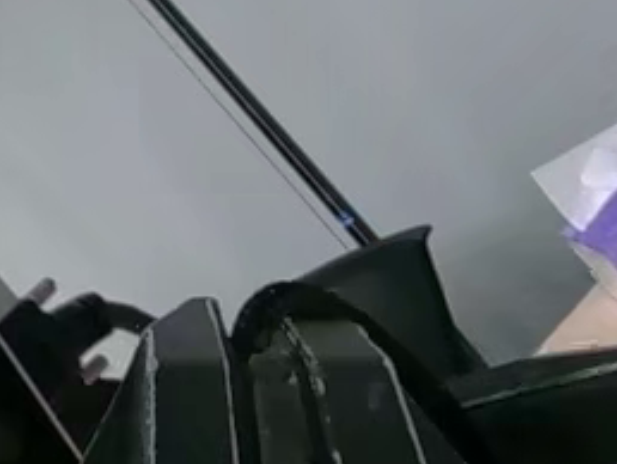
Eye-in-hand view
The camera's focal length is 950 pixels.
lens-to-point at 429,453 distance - 71mm.
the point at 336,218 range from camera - 1331mm.
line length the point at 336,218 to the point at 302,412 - 1255mm.
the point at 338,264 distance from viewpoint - 1103mm.
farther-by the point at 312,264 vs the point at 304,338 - 1342mm.
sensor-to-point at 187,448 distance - 70mm.
